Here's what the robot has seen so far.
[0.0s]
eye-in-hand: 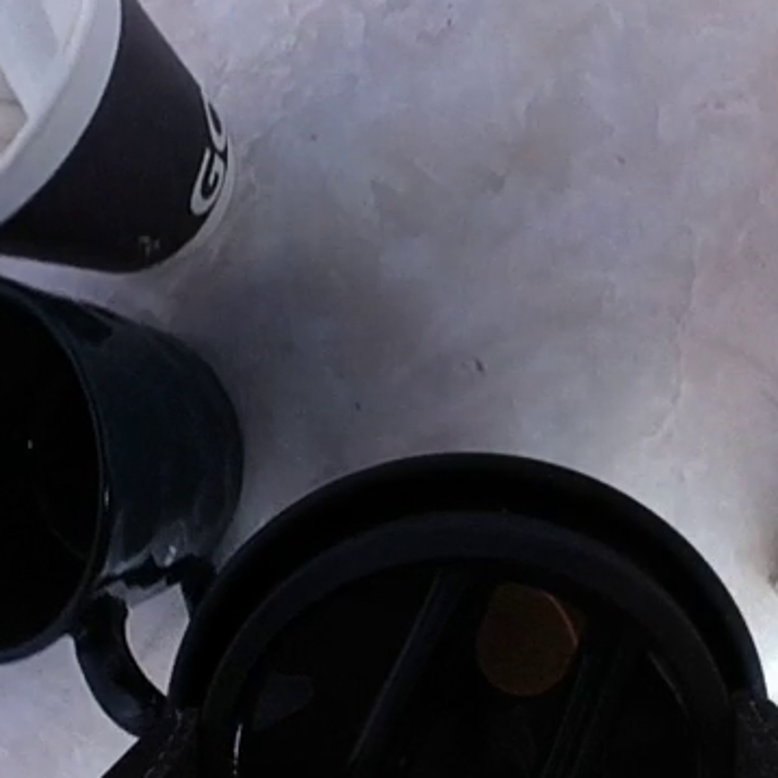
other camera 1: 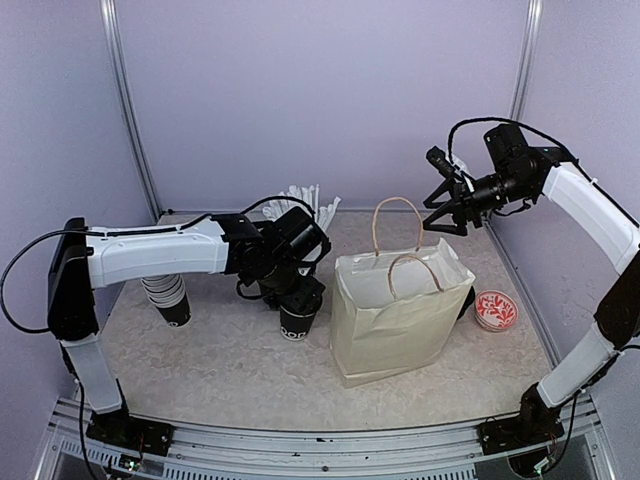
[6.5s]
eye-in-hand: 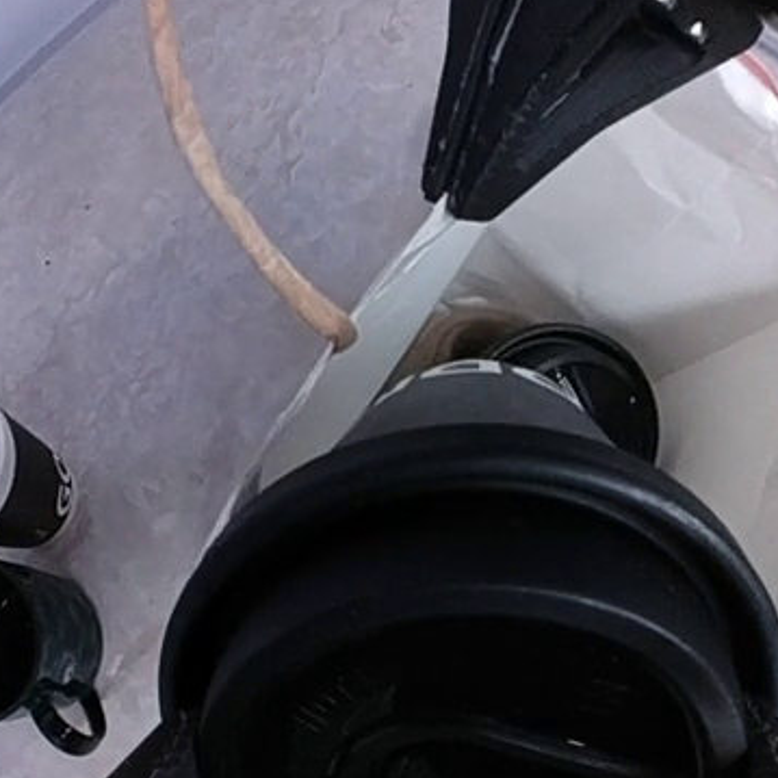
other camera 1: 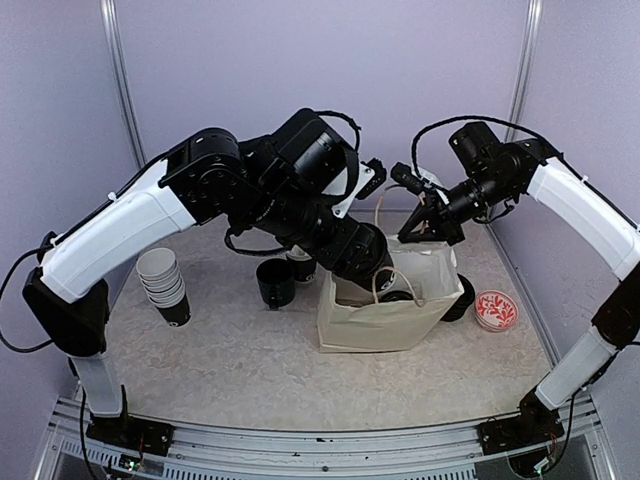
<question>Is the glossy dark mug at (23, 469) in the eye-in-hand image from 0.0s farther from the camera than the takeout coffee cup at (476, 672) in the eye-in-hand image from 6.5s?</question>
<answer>yes</answer>
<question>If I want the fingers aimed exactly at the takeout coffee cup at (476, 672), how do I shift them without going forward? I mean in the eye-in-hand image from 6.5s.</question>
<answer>right by 0.1 cm; up by 2.2 cm</answer>
